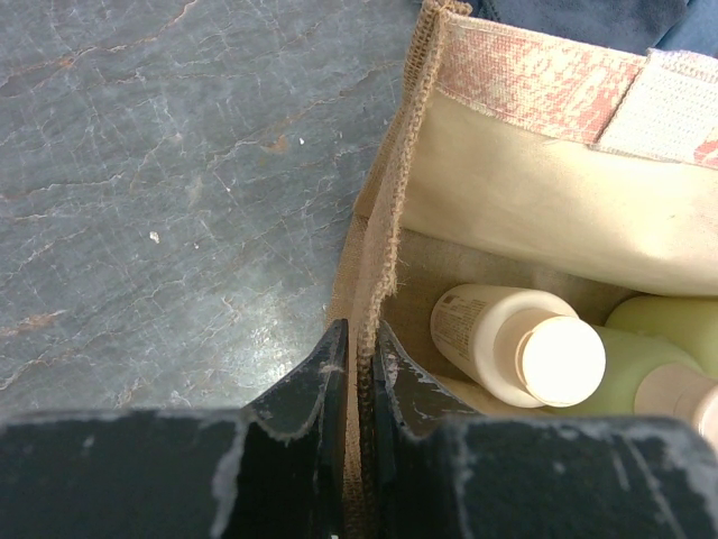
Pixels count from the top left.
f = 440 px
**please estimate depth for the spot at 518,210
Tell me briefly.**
20.9 cm, roughly.

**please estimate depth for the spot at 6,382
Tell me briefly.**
34.9 cm, roughly.

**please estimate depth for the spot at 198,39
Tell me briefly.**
36.0 cm, roughly.

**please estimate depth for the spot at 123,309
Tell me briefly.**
35.6 cm, roughly.

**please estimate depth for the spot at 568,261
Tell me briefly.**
27.0 cm, roughly.

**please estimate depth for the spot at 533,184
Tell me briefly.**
18.1 cm, roughly.

